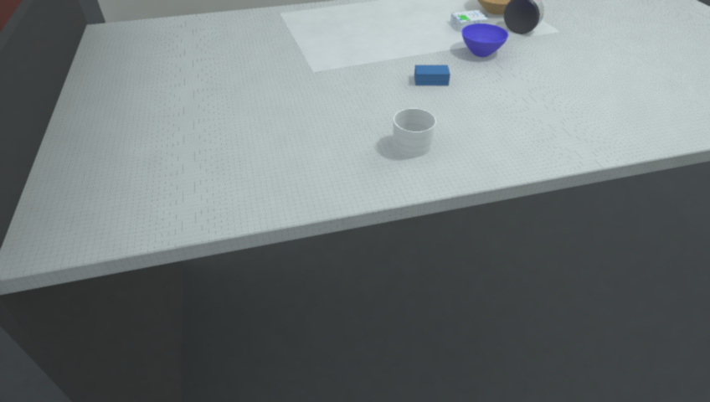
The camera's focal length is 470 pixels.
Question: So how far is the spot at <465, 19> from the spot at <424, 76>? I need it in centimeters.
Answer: 29.1

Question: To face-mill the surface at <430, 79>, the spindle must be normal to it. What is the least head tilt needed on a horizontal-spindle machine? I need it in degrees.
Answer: 0

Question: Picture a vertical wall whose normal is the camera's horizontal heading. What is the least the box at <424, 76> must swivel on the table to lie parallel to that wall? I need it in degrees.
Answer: 1

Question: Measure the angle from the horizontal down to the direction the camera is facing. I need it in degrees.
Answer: 43

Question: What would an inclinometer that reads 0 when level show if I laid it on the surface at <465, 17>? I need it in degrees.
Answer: 2

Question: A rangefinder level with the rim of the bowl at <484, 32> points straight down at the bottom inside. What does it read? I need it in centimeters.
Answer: 4.1

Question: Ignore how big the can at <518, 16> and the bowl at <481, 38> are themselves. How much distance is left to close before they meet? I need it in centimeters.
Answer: 9.1

